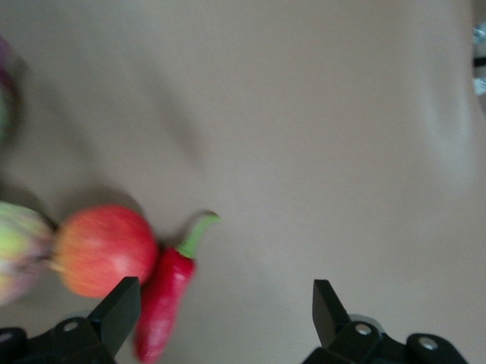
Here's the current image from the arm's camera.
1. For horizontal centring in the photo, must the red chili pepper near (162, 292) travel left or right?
right
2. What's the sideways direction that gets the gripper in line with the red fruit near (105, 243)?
left
